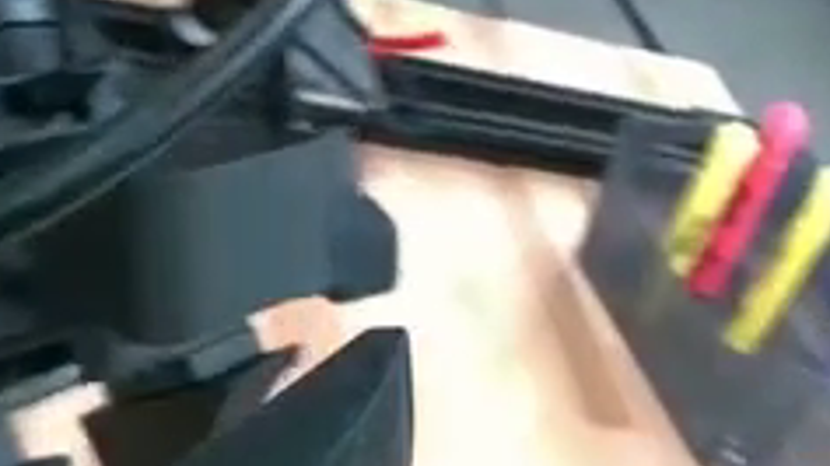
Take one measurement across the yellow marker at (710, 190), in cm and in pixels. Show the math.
True size: about 8.3 cm
Edges: (669, 272), (743, 125)
Apparent size = sqrt((743 - 669)^2 + (272 - 125)^2) = 165 px
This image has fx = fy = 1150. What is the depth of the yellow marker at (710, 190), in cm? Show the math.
Depth = focal length * true size / apparent size = 1150 * 8.3 / 165 = 57.8 cm
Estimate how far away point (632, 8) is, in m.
3.269
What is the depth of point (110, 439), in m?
0.284
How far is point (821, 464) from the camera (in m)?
0.545
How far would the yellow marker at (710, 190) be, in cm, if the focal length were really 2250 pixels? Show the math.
Depth = focal length * true size / apparent size = 2250 * 8.3 / 165 = 113.2 cm
